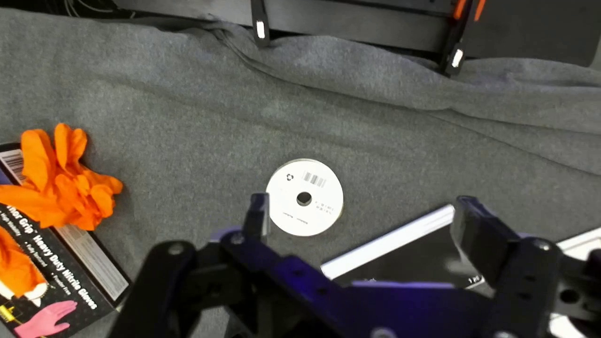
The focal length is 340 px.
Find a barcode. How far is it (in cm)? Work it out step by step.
Location: (310, 177)
Edge pixels: (303, 175), (325, 183)
Apparent size = sqrt((325 - 303)^2 + (183 - 175)^2) = 23 px
Real size: about 3.0 cm
Depth = focal length * real size / apparent size = 340 * 3.0 / 23 = 44.3 cm
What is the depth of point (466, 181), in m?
0.47
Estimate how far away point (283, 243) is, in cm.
48.6
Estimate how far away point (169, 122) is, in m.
0.45
